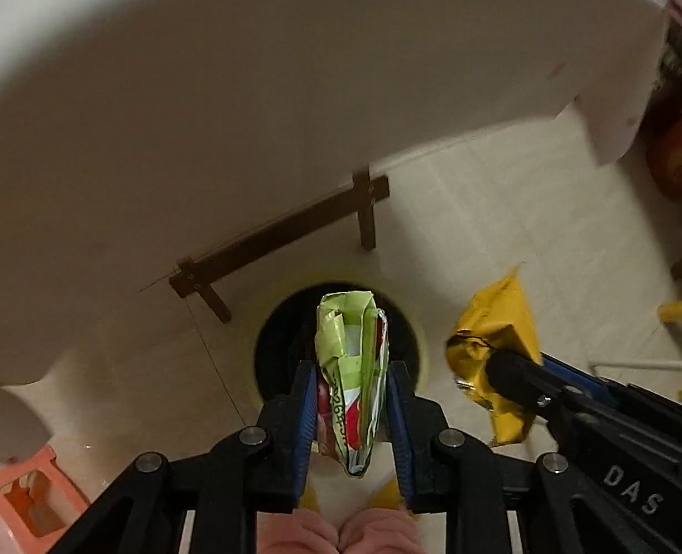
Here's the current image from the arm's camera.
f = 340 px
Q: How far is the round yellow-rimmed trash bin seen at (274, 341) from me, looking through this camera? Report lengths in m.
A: 0.489 m
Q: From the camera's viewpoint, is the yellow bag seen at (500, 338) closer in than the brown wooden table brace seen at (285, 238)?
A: yes
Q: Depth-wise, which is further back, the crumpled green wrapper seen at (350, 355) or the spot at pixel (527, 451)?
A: the spot at pixel (527, 451)
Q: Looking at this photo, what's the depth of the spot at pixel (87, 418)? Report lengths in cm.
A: 58.8 cm
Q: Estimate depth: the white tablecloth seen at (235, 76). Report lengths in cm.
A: 10.2 cm
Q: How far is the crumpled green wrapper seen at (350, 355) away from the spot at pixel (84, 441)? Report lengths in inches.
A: 33.4 in
